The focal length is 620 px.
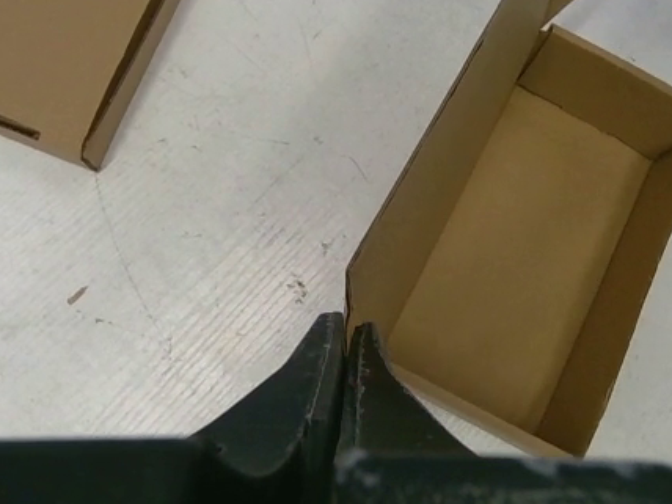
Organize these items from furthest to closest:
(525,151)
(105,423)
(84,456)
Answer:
(525,151)
(105,423)
(84,456)

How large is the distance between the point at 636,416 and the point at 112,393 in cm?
26.9

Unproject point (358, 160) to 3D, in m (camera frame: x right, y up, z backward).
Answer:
(0.012, 0.048, -0.329)

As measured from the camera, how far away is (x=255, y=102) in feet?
1.087

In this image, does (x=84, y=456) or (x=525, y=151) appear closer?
(x=84, y=456)

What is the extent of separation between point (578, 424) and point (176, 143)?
0.795ft

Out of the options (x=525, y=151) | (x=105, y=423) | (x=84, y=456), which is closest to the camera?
(x=84, y=456)

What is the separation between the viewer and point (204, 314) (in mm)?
315

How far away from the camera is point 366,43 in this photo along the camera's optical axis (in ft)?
1.108

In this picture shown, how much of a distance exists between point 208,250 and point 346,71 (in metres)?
0.121

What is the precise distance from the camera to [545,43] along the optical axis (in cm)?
29.7

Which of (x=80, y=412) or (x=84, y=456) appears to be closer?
(x=84, y=456)

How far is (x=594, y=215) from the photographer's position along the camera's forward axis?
1.068ft

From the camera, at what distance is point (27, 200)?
32.0 centimetres

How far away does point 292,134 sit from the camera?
1.081 ft

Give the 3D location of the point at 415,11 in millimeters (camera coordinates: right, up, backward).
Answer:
(44, 133, -341)

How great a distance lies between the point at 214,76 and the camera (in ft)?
1.091

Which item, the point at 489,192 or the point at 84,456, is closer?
the point at 84,456

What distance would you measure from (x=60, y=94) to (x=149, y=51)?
0.052m

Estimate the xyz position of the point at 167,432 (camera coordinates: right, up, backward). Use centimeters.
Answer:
(-8.3, -8.9, -30.7)

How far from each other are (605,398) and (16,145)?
31.4 cm

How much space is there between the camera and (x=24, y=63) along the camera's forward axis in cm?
30.2

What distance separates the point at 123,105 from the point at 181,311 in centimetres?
10.9
